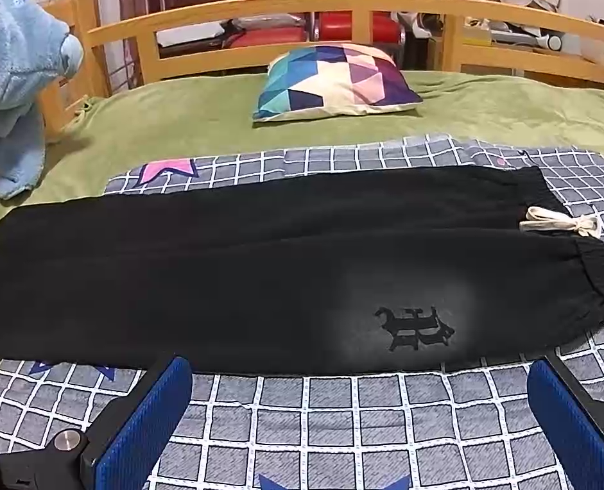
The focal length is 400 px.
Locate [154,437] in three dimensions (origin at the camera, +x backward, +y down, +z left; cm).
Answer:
(-9.0, 5.0, 4.0)

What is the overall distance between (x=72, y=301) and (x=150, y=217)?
0.181 m

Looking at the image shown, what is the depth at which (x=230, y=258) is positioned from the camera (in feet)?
1.443

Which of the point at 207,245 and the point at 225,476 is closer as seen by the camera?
the point at 225,476

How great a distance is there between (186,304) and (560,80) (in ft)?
4.346

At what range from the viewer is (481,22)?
1524mm

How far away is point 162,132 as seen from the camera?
0.846 metres

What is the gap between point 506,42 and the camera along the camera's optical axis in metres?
1.671

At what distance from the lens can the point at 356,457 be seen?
276mm

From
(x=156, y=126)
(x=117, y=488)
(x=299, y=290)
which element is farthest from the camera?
(x=156, y=126)

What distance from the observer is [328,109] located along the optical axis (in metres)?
0.805

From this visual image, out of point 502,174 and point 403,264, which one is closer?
point 403,264

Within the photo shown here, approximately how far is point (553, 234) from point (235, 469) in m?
0.439

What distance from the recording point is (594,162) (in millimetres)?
615

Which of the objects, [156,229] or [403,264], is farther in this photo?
[156,229]

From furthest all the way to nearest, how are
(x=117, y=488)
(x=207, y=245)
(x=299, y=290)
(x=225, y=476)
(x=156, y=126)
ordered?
(x=156, y=126), (x=207, y=245), (x=299, y=290), (x=225, y=476), (x=117, y=488)

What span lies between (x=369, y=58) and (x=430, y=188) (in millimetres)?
500

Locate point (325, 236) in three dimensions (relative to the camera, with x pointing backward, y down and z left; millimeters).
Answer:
(-452, -10, -27)

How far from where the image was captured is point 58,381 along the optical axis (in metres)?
0.344

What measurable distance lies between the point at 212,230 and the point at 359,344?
0.260m

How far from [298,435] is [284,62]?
2.767 ft

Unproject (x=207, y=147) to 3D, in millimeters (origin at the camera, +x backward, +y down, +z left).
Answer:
(-755, -190, 190)

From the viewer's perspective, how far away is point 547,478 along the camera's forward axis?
229 mm
